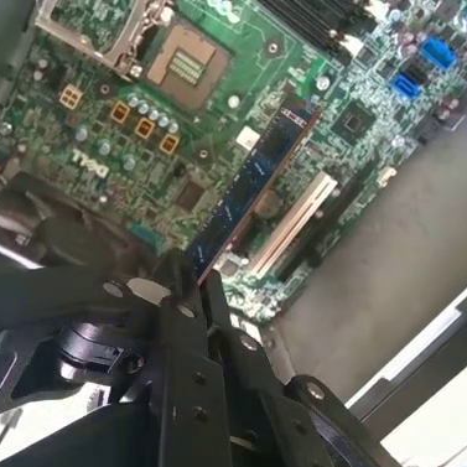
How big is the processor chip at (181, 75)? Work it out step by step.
Real size ≈ 4.1 cm
Edges: (168, 97), (205, 37)
Apparent size = √((205 − 168)² + (97 − 37)²) = 70 px
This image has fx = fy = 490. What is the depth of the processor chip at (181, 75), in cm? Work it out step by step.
Depth = focal length × real size / apparent size = 490 × 4.1 / 70 = 28.7 cm
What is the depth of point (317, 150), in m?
0.33
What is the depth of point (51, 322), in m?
0.10
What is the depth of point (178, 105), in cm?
31.1
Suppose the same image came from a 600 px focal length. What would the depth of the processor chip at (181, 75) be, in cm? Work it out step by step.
Depth = focal length × real size / apparent size = 600 × 4.1 / 70 = 35.1 cm
